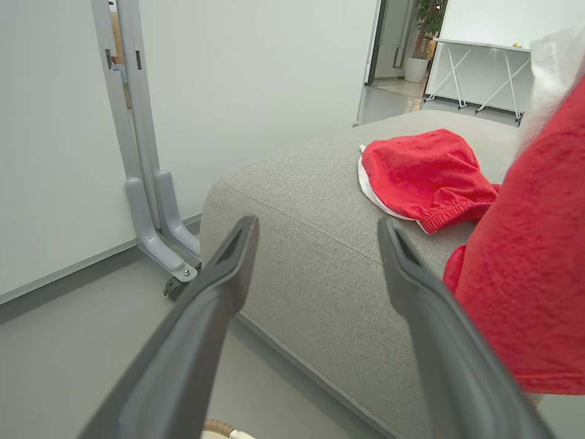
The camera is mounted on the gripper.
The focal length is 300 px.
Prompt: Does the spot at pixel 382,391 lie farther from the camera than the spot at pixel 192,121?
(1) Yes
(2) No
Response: 2

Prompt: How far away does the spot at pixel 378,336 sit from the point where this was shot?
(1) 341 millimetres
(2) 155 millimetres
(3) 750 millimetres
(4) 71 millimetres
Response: 1

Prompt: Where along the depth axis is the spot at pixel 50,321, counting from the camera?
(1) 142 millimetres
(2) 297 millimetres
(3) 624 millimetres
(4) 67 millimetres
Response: 3

